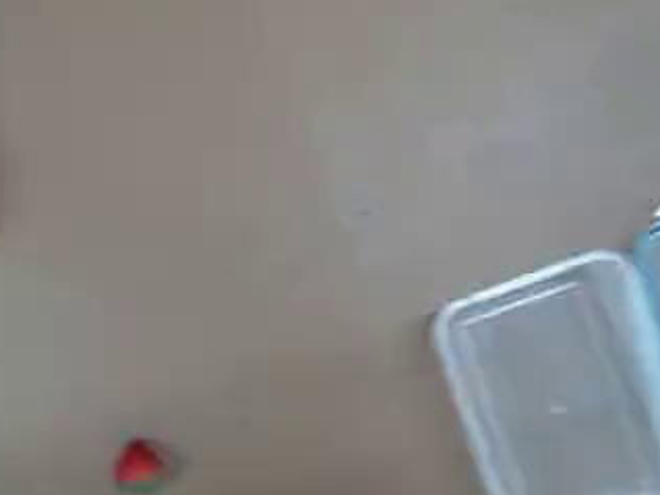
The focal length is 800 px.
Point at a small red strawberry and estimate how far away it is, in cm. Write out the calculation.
Position in the image: (141, 467)
Endpoints: (114, 464), (166, 464)
Size in the image = 166 − 114 = 52 px
True size ≈ 3.6 cm
Distance = focal length × true size / size in the image = 800 × 3.6 / 52 = 55.4 cm
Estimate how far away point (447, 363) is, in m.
0.54
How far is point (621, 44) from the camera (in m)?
0.55
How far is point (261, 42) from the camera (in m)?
0.56
